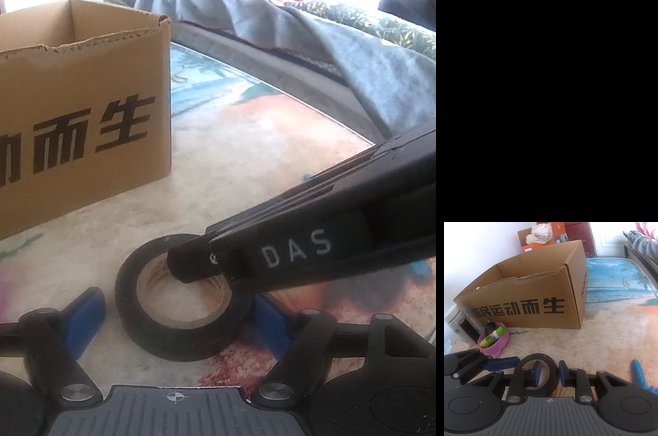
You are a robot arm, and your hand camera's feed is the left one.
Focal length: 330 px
Query: does the spot at pixel (120, 134) sit further than 3 inches away from the lens
Result: Yes.
Query: does the spot at pixel (172, 385) sit further than 3.3 inches away from the lens
Result: Yes.
Query: does the black tape roll seen at (176, 345) sit further than 3.7 inches away from the lens
Result: Yes.
Query: does the spot at pixel (357, 308) sit further than 3 inches away from the lens
Result: Yes.
Query: does the spot at pixel (74, 78) sit further than 11 inches away from the lens
Result: No.
Query: does the spot at pixel (318, 228) sit further than 6 inches away from the lens
Result: No.
Query: Checking: how far is the spot at pixel (416, 278) from my camera right now?
Result: 7.3 inches.
Query: Estimate, in the real 3D scene, the distance from the black tape roll seen at (176, 345) to the spot at pixel (120, 134).
Result: 4.7 inches.
